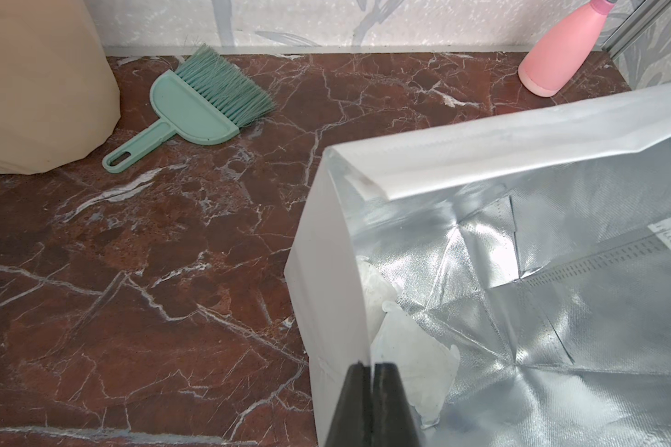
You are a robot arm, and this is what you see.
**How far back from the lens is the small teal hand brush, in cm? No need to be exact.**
40

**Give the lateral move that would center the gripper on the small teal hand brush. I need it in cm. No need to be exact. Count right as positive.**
-21

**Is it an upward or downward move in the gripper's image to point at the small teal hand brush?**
up

